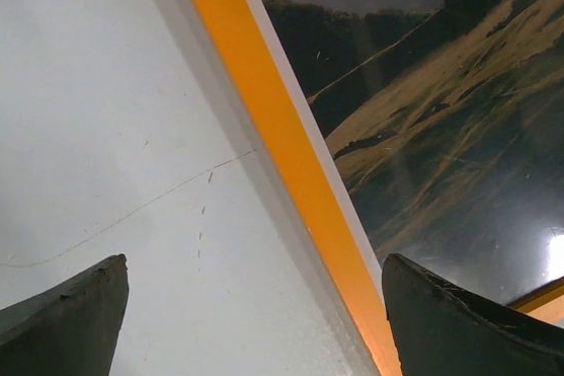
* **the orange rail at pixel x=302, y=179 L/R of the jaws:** right
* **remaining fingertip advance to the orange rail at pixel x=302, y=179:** 3.3 in
